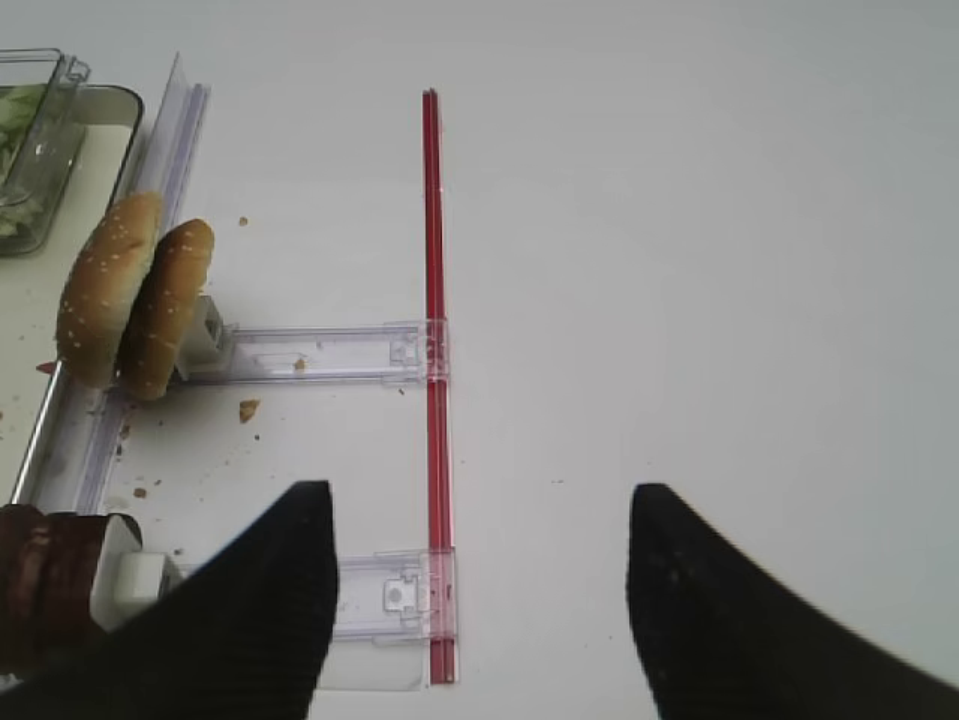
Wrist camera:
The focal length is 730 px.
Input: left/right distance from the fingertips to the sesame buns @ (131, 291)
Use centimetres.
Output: Left: 12.6 cm.
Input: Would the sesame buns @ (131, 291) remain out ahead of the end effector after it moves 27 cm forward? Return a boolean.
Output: False
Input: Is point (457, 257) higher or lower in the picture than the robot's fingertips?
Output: Higher.
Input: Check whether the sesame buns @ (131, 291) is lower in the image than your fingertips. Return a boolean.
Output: False.
